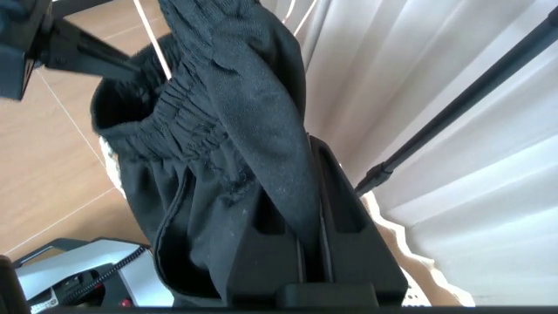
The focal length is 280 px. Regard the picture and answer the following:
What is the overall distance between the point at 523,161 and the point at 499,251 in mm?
390

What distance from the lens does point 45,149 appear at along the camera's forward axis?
1.292 m

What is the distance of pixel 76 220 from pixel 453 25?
4.882 ft

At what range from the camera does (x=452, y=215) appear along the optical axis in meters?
0.987

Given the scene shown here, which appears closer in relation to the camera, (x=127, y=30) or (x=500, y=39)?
(x=500, y=39)

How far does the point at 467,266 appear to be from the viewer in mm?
1071

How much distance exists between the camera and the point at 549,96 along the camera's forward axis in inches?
22.74

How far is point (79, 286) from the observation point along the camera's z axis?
0.872 m

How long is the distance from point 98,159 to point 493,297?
1.770m

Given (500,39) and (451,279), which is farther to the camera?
(451,279)

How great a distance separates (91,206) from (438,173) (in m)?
1.389

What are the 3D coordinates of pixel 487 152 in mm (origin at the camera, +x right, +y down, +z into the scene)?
(571, -14, 754)

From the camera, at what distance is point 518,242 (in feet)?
2.760

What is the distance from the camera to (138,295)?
0.897 m

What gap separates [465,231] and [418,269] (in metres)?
0.382

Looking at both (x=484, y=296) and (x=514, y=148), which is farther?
(x=484, y=296)

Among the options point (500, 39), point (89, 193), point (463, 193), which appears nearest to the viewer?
point (500, 39)

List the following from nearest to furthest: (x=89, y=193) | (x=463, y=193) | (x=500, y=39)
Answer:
(x=500, y=39)
(x=463, y=193)
(x=89, y=193)

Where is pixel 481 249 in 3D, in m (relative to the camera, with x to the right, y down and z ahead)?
(0.712, 0.320, 0.967)

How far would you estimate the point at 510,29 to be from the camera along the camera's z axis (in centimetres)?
56.1

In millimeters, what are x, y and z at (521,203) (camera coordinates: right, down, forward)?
(670, 127, 759)

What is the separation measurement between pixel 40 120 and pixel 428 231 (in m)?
1.842

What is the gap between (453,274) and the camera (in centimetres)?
116.1
